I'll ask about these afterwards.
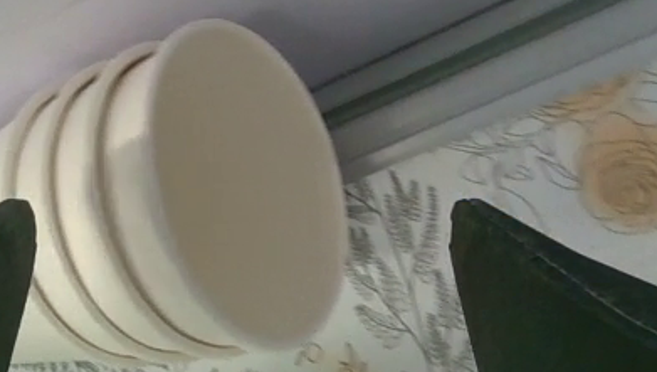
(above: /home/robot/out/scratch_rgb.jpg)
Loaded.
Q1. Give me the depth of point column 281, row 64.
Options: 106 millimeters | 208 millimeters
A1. 208 millimeters

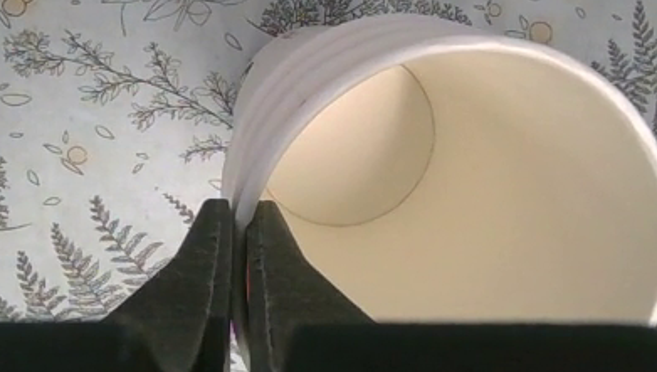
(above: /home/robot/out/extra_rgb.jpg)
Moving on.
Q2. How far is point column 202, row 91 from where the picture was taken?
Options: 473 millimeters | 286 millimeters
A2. 286 millimeters

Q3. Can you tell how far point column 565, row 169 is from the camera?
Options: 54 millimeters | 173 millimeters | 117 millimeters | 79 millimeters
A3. 173 millimeters

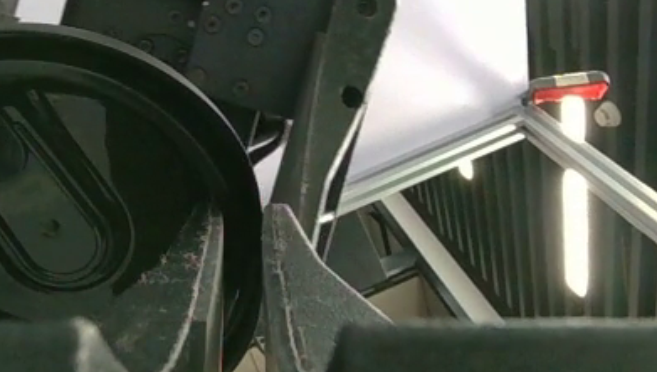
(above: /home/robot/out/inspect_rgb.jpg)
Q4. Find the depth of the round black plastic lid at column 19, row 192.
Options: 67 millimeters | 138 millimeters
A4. 138 millimeters

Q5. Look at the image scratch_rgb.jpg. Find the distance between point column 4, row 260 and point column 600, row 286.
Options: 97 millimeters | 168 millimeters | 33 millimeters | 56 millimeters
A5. 97 millimeters

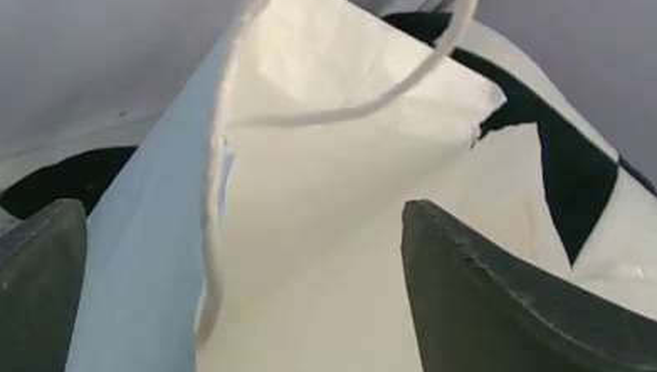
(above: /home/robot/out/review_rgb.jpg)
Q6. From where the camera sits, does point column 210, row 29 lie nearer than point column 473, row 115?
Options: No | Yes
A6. No

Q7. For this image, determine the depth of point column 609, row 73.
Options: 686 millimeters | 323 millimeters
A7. 686 millimeters

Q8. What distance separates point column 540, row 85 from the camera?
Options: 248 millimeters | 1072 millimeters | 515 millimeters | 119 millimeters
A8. 515 millimeters

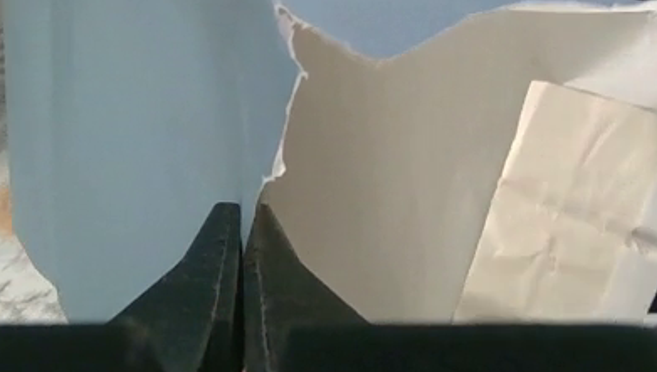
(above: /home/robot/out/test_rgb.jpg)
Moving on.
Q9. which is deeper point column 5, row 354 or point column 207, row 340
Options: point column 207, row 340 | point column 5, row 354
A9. point column 207, row 340

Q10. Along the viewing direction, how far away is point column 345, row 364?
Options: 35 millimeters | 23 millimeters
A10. 35 millimeters

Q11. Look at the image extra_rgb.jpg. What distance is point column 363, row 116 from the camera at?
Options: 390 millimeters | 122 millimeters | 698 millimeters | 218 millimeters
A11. 218 millimeters

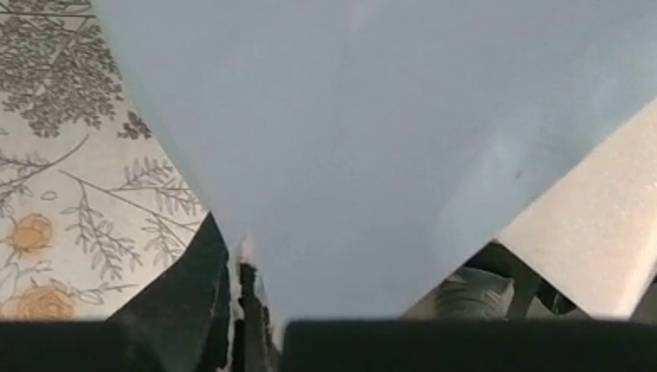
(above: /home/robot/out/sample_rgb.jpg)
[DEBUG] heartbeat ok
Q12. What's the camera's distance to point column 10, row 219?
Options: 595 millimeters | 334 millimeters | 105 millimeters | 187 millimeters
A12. 334 millimeters

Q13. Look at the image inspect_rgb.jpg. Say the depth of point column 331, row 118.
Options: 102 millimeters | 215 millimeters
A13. 215 millimeters

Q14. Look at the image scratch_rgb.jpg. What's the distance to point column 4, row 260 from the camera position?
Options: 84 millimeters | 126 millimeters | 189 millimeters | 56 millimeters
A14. 126 millimeters

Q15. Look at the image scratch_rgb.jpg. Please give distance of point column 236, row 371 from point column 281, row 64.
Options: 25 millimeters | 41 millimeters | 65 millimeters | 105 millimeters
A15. 105 millimeters

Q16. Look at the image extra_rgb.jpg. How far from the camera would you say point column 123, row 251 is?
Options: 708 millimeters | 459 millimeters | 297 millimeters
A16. 297 millimeters

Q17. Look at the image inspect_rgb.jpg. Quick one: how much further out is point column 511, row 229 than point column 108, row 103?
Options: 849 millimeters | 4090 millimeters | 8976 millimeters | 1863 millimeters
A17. 4090 millimeters

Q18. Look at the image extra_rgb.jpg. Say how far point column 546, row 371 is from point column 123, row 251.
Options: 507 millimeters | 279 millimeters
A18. 279 millimeters

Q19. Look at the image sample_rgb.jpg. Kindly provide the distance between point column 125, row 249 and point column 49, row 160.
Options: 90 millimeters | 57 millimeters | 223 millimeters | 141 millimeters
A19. 57 millimeters

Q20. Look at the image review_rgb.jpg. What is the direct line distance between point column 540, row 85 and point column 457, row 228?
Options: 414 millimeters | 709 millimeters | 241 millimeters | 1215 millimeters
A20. 414 millimeters

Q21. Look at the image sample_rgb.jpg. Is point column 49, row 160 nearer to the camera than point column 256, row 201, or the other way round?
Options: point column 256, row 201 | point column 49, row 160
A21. point column 256, row 201

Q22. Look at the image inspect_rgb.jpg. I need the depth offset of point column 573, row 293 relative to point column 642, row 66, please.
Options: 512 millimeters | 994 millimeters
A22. 994 millimeters

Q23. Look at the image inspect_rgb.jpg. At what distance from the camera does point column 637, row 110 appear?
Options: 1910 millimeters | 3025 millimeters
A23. 3025 millimeters

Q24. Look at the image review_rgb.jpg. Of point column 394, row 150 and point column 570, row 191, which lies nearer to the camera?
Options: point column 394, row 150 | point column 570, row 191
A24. point column 394, row 150

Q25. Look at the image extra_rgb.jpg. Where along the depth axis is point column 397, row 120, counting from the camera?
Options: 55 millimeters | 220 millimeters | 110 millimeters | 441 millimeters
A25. 220 millimeters

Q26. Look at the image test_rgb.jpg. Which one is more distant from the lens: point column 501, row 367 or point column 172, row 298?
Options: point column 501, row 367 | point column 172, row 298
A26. point column 172, row 298

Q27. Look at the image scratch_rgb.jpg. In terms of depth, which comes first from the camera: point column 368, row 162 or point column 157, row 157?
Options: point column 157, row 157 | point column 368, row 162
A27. point column 157, row 157

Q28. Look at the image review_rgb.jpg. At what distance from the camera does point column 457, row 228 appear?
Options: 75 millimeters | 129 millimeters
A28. 129 millimeters

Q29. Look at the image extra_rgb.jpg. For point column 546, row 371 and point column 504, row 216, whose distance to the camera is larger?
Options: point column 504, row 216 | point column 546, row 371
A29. point column 504, row 216

